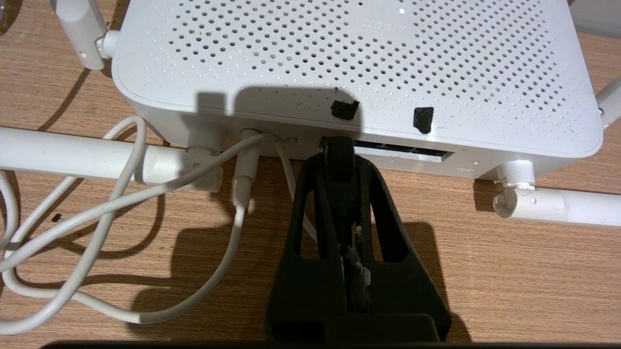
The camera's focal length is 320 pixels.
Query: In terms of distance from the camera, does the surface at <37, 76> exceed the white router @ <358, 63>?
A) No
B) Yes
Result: B) Yes
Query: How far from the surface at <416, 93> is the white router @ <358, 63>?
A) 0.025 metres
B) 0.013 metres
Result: A) 0.025 metres
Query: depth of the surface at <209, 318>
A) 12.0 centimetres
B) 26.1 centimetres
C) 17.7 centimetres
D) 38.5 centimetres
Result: A) 12.0 centimetres
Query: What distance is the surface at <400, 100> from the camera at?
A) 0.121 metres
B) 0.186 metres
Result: A) 0.121 metres
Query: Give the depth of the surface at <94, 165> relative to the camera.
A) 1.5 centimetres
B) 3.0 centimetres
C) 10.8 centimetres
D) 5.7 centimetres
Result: C) 10.8 centimetres
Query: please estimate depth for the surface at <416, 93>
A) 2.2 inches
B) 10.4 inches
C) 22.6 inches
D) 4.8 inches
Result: D) 4.8 inches
